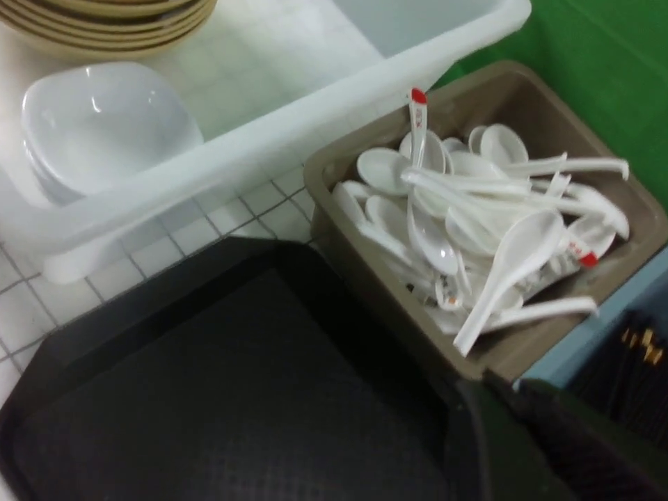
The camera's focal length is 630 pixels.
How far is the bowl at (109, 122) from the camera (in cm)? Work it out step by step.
Real size ≈ 12.3 cm
Opposite edges: (29, 152), (175, 92)
Size in the image = √((175 − 29)² + (152 − 92)²) = 158 px
Depth = focal length × real size / size in the image = 630 × 12.3 / 158 = 49.0 cm
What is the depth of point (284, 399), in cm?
50.0
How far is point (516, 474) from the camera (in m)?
0.088
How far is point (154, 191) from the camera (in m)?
0.400
